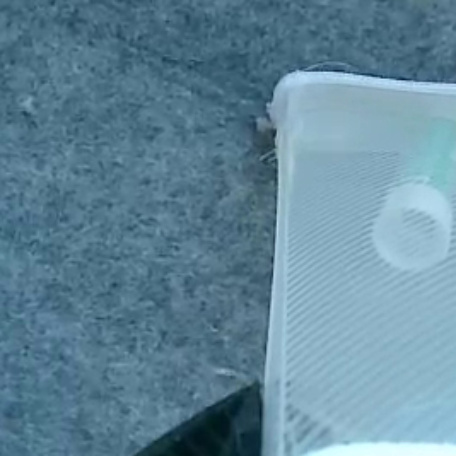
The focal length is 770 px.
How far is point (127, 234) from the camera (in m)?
0.269
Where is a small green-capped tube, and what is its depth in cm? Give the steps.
Pixel: (417, 204)
Opposite edges: (408, 269), (423, 137)
Apparent size = sqrt((423 - 408)^2 + (269 - 137)^2) = 133 px
Real size ≈ 4.4 cm
Depth = focal length * real size / apparent size = 770 * 4.4 / 133 = 25.5 cm
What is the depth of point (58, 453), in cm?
27.1
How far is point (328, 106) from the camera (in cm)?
26.1
